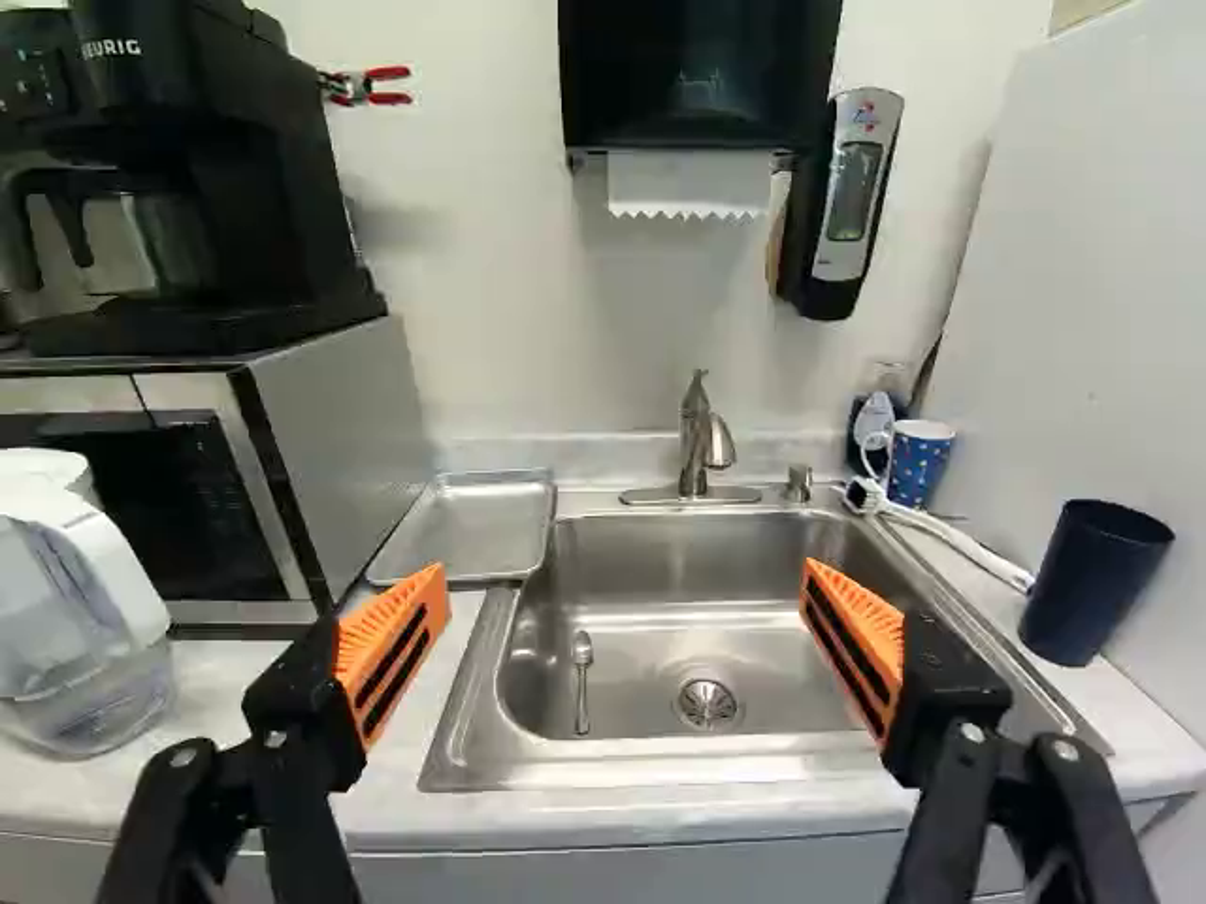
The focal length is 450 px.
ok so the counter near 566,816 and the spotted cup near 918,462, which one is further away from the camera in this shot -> It's the spotted cup.
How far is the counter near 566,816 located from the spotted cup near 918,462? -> About 707 mm, straight-line.
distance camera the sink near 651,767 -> Maybe 398 mm.
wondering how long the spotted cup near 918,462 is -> Roughly 149 mm at its longest.
